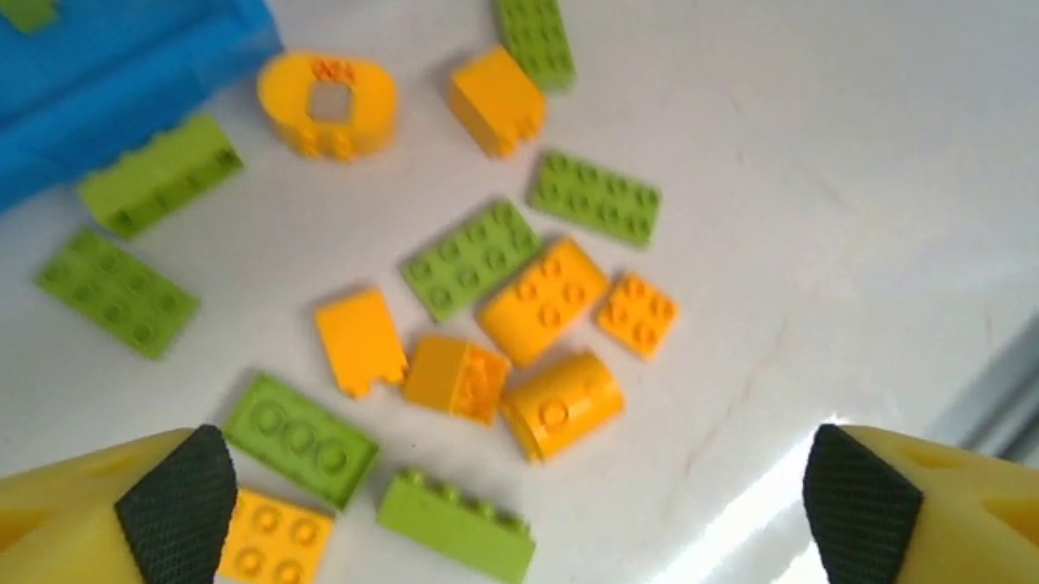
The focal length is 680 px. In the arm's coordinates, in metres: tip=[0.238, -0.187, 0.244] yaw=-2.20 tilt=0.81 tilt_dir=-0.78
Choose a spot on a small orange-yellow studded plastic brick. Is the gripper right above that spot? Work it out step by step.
Small orange-yellow studded plastic brick: at (273, 550)
Going straight down, the gripper lands at: (439, 458)
Error right in the image: about -0.066 m
Error up in the image: about -0.035 m
Image right, in the arm's axes = (cos(yaw), sin(yaw)) = (cos(-2.20), sin(-2.20)) = (-0.589, -0.808)
Image up, in the arm's axes = (-sin(yaw), cos(yaw)) = (0.808, -0.589)
Move = error right * image right + error up * image up = -0.066 * (-0.589, -0.808) + (-0.035) * (0.808, -0.589) = (0.011, 0.074) m
Target = tip + move = (0.238, -0.187) + (0.011, 0.074) = (0.249, -0.113) m
Distance to move = sqrt(0.011^2 + 0.074^2) = 0.075 m
Lined up (within 0.02 m)? 0.075 >= 0.02, so no
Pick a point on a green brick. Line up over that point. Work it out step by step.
Green brick: at (109, 286)
Going straight down, the gripper lands at: (439, 458)
Error right in the image: about -0.149 m
Error up in the image: about 0.072 m
Image right, in the arm's axes = (cos(yaw), sin(yaw)) = (cos(-2.20), sin(-2.20)) = (-0.589, -0.808)
Image up, in the arm's axes = (-sin(yaw), cos(yaw)) = (0.808, -0.589)
Move = error right * image right + error up * image up = -0.149 * (-0.589, -0.808) + 0.072 * (0.808, -0.589) = (0.146, 0.078) m
Target = tip + move = (0.238, -0.187) + (0.146, 0.078) = (0.384, -0.109) m
Distance to move = sqrt(0.146^2 + 0.078^2) = 0.166 m
Lined up before moving (within 0.02 m)? 0.166 >= 0.02, so no
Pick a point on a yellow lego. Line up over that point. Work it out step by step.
Yellow lego: at (533, 312)
Going straight down, the gripper lands at: (439, 458)
Error right in the image: about 0.042 m
Error up in the image: about 0.064 m
Image right, in the arm's axes = (cos(yaw), sin(yaw)) = (cos(-2.20), sin(-2.20)) = (-0.589, -0.808)
Image up, in the arm's axes = (-sin(yaw), cos(yaw)) = (0.808, -0.589)
Move = error right * image right + error up * image up = 0.042 * (-0.589, -0.808) + 0.064 * (0.808, -0.589) = (0.027, -0.072) m
Target = tip + move = (0.238, -0.187) + (0.027, -0.072) = (0.265, -0.259) m
Distance to move = sqrt(0.027^2 + (-0.072)^2) = 0.077 m
Lined up before moving (within 0.02 m)? 0.077 >= 0.02, so no
